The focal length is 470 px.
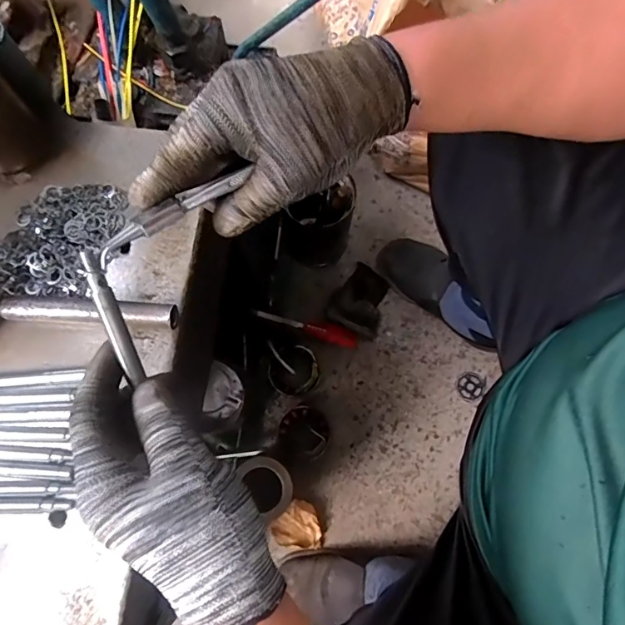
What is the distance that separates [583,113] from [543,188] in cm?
7.6

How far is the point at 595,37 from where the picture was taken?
0.291 m

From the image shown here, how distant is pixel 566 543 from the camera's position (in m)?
0.298

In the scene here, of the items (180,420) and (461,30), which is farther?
(461,30)

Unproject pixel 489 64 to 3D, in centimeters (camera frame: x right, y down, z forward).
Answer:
(10.8, -15.1, 29.1)

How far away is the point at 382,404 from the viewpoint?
31.66 inches

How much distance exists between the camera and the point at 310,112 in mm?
255

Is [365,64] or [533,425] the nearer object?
[365,64]

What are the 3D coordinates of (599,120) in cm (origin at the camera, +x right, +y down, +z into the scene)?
(20.7, -13.8, 34.4)

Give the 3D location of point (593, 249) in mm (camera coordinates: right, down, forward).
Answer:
(247, -55, 414)

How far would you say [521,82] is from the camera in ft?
1.012

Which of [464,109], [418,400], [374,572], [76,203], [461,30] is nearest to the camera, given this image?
[461,30]

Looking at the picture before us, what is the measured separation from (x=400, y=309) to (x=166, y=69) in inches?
20.77

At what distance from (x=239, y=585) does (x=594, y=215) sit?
1.289 feet

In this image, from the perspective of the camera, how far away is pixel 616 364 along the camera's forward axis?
31.6cm

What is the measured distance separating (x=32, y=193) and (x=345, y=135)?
0.313m

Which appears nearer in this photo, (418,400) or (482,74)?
(482,74)

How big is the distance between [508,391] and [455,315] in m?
0.364

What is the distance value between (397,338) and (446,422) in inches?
6.57

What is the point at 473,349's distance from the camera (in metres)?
0.828

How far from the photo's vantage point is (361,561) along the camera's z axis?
0.728 meters

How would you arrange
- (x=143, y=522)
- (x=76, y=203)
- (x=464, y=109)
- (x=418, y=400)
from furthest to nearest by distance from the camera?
1. (x=418, y=400)
2. (x=76, y=203)
3. (x=464, y=109)
4. (x=143, y=522)

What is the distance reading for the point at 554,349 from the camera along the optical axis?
381 mm
